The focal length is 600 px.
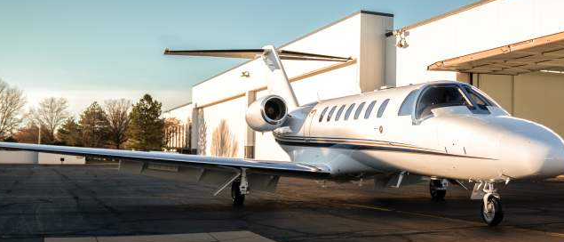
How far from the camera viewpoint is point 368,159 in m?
13.2

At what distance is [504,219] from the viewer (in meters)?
10.9

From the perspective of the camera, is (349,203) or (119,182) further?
(119,182)

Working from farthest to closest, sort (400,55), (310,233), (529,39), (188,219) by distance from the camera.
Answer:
(400,55) → (529,39) → (188,219) → (310,233)

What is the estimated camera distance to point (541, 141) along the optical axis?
8.60 m

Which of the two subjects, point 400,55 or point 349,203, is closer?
point 349,203

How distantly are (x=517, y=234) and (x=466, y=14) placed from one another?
67.8 feet

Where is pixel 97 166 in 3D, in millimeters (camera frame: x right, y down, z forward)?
(-16280, 4069, 54260)

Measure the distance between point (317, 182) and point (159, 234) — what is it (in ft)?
58.3

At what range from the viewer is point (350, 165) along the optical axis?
13.9m

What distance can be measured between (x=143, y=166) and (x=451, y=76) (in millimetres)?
19958

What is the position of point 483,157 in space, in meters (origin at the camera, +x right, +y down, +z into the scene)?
(3.19, 0.58, 9.33)

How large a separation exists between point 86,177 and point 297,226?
68.9 ft

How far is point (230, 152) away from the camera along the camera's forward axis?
203ft

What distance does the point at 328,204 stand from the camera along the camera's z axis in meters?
14.4

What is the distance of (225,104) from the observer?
6617cm

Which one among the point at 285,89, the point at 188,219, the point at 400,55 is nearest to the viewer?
the point at 188,219

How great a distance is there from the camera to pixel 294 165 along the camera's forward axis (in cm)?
1418

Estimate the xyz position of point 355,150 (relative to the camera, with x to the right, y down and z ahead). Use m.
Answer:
(1.68, 0.68, 13.57)

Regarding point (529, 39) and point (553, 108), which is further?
point (553, 108)

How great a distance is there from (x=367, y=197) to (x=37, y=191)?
371 inches

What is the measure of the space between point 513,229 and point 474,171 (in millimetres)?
1112

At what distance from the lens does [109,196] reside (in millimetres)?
16343
